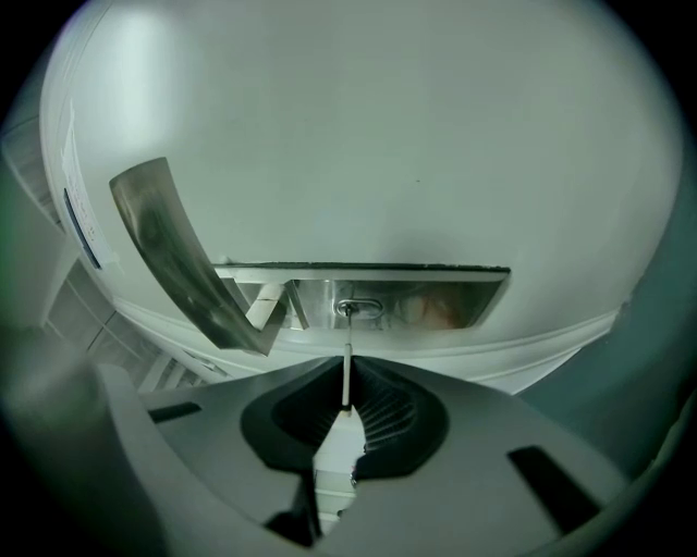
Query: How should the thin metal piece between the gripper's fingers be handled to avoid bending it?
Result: Keep it straight and turn gently
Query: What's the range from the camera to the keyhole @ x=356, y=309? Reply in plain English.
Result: The camera is 138 millimetres from the keyhole @ x=356, y=309.
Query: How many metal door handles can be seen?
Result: One
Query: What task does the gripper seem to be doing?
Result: Using a key in a door lock
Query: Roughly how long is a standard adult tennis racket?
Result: A standard adult tennis racket is about 69 centimetres (27 inches) long.
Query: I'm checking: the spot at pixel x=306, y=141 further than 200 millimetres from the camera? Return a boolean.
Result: False
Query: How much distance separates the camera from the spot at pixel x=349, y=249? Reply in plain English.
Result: The camera is 112 millimetres from the spot at pixel x=349, y=249.
